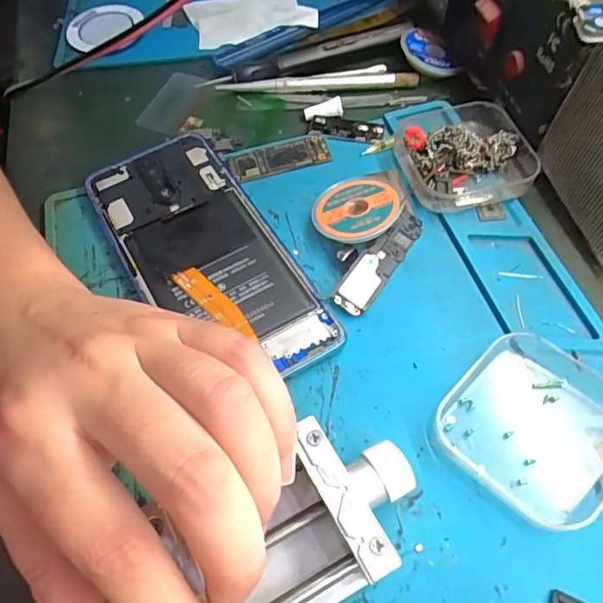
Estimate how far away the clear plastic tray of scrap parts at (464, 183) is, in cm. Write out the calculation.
Edge pixels: (394, 158), (539, 158)
Actual size across the line of sight ≈ 7.8 cm
Size in the image = 539 − 394 = 145 px
Focal length ≈ 510 px
Distance = focal length × actual size / size in the image = 510 × 7.8 / 145 = 27.4 cm
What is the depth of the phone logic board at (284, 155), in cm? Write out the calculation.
Edge pixels: (228, 169), (327, 145)
Actual size across the line of sight ≈ 5.9 cm
Size in the image = √((327 − 228)² + (169 − 145)²) = 102 px
Distance = focal length × actual size / size in the image = 510 × 5.9 / 102 = 29.5 cm
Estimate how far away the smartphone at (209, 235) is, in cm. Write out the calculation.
Edge pixels: (129, 158), (286, 378)
Actual size across the line of sight ≈ 13.8 cm
Size in the image = √((286 − 129)² + (378 − 158)²) = 270 px
Distance = focal length × actual size / size in the image = 510 × 13.8 / 270 = 26.1 cm
